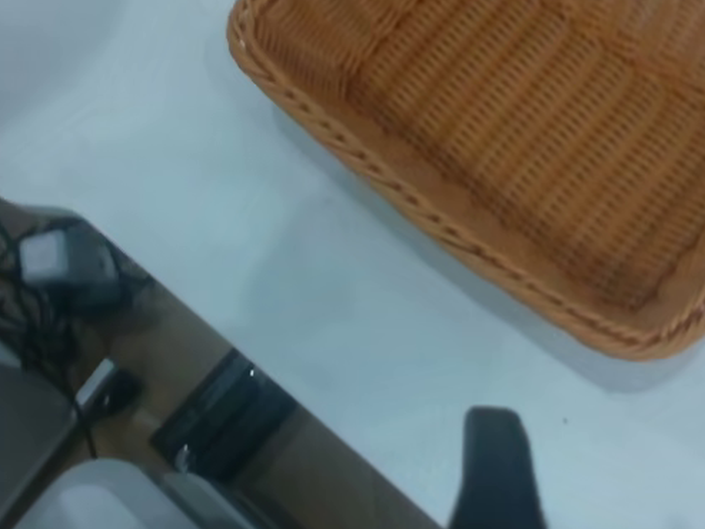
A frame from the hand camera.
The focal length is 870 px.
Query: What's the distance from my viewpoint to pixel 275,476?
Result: Approximately 1377 mm
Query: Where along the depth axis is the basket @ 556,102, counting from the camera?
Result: Approximately 498 mm
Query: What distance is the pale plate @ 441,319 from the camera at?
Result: Pale plate not visible
